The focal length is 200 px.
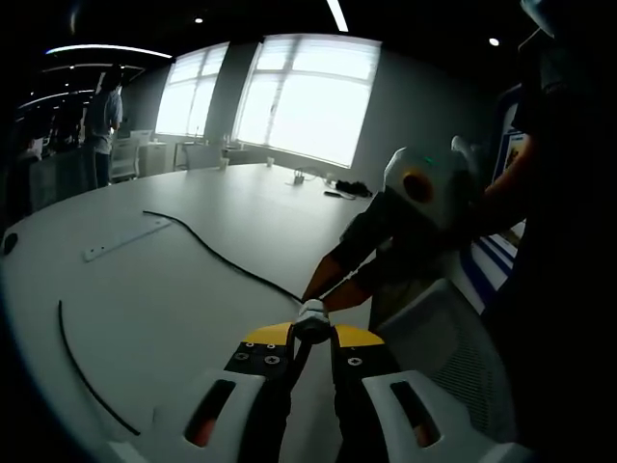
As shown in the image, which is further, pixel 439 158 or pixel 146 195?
pixel 146 195

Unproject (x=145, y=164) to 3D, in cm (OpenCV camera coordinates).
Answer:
(-271.3, -111.6, 234.9)

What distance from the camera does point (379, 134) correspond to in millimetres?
2014

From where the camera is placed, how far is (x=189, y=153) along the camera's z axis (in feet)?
3.932

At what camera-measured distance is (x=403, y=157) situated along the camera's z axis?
143 mm

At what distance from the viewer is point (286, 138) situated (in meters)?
2.481

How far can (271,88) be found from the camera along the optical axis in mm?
2309

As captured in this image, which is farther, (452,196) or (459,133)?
(459,133)

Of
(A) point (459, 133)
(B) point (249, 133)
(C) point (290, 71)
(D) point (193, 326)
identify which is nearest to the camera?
(D) point (193, 326)

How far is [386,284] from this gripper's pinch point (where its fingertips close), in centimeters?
8.2

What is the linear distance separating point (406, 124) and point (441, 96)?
24.23 inches

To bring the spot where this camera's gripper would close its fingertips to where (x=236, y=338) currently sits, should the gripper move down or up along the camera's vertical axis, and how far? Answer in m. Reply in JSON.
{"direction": "down", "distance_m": 0.100}

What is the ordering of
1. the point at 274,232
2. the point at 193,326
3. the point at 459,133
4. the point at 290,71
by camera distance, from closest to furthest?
the point at 193,326 → the point at 274,232 → the point at 459,133 → the point at 290,71

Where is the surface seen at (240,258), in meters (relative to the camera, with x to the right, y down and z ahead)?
(-0.167, 0.058, 0.455)

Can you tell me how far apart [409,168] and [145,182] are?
111.6 centimetres

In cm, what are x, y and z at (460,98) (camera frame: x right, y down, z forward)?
(172.2, -155.6, 149.3)

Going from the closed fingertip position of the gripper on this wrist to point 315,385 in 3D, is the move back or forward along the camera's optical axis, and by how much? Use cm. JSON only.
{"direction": "forward", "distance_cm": 10.8}

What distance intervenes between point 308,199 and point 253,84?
8.369ft

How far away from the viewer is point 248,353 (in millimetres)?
76

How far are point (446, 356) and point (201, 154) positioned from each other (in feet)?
5.517

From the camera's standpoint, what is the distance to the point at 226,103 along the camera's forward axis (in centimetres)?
252.3

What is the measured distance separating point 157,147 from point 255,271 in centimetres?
353.4

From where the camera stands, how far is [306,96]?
2.203 meters

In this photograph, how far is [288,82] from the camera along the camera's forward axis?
86.58 inches

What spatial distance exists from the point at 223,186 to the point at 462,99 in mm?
2614

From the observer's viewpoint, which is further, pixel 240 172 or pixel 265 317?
pixel 240 172

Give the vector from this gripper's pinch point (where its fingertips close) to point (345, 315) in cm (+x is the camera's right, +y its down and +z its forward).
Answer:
(6.2, 10.1, 25.2)
